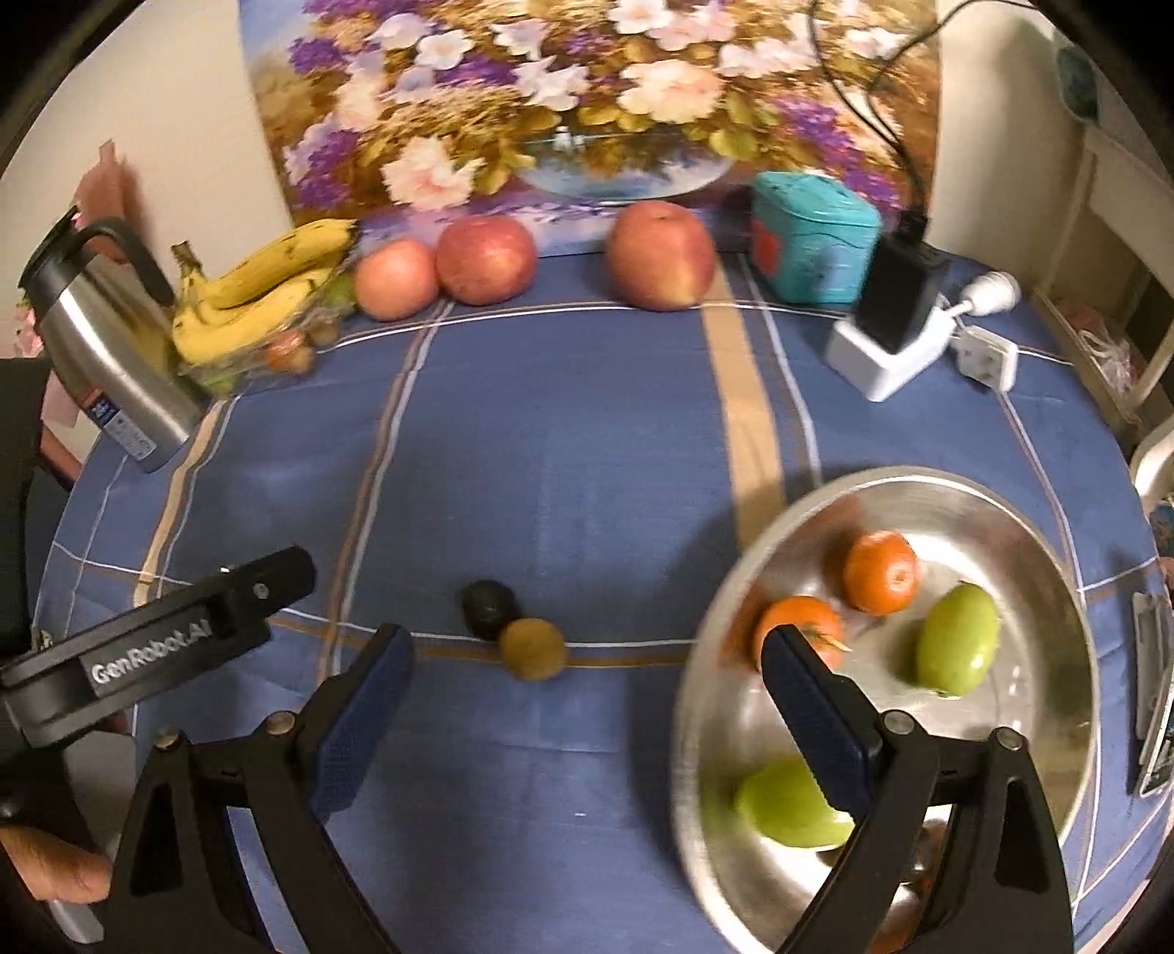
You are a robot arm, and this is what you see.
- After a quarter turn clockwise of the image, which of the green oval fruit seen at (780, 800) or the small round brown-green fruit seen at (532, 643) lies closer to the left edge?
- The green oval fruit
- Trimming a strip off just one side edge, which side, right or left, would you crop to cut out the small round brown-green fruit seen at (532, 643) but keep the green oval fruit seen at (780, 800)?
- Left
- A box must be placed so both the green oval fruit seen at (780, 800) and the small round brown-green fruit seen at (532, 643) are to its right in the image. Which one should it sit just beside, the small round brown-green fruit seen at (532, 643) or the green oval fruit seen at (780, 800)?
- The small round brown-green fruit
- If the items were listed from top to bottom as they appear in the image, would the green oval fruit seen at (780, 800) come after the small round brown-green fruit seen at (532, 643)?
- Yes
